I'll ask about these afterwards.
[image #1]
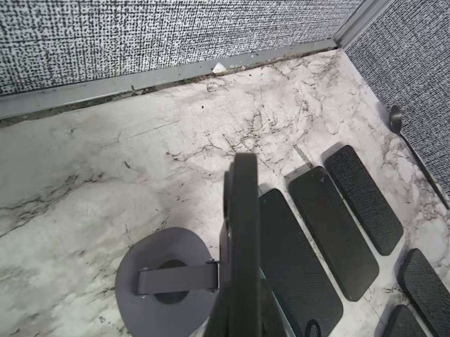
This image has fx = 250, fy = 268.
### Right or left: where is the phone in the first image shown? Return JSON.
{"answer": "right"}

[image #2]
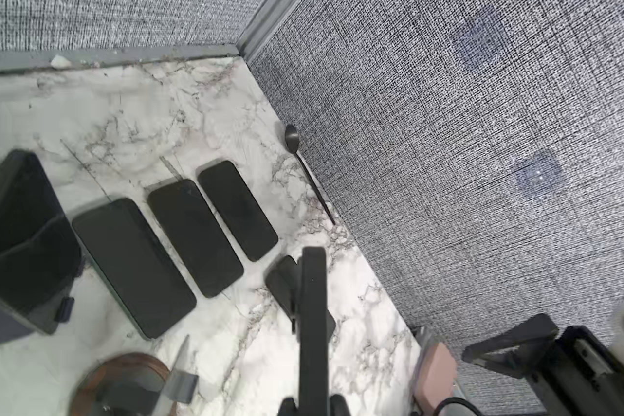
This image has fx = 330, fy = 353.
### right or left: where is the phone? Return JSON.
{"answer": "left"}

